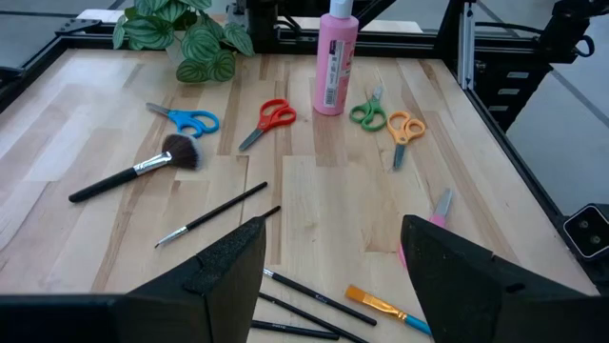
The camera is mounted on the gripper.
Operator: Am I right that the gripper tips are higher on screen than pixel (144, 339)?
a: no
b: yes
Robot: b
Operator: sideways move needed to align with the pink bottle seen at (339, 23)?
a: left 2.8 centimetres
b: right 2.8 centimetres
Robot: b
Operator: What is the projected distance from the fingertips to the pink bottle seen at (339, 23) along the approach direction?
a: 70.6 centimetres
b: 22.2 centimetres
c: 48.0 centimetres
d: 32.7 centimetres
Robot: d
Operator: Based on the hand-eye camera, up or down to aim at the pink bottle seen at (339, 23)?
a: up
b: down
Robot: a
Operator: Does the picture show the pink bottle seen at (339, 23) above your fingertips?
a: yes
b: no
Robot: a
